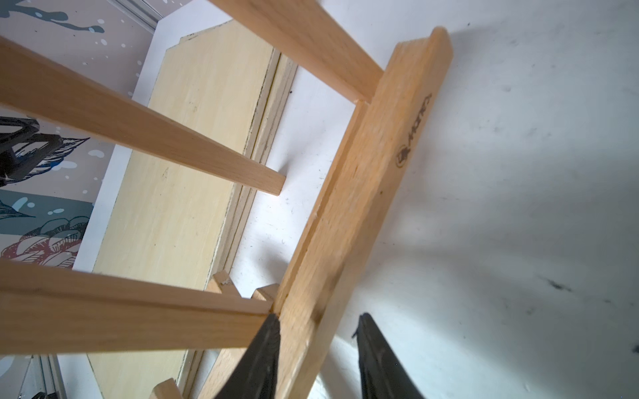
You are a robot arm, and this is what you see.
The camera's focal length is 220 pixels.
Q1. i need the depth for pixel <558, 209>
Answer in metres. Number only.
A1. 0.109

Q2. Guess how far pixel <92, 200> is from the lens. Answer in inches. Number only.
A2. 21.9

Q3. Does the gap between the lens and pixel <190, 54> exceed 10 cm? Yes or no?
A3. Yes

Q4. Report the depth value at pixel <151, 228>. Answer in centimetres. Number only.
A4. 28.5

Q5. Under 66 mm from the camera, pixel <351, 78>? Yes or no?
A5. No

